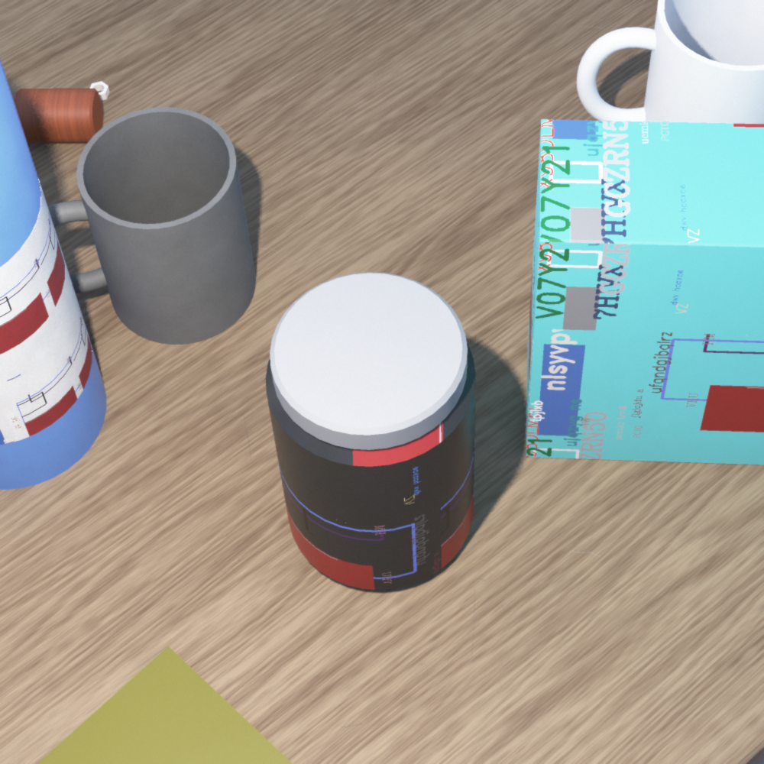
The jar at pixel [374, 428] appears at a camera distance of 64.9 centimeters.
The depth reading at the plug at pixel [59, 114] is 89.4 centimeters.
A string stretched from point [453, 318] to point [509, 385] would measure 14.8 centimeters.
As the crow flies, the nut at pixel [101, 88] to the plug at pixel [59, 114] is 4.9 centimeters.
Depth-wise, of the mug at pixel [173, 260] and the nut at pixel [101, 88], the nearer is the mug.
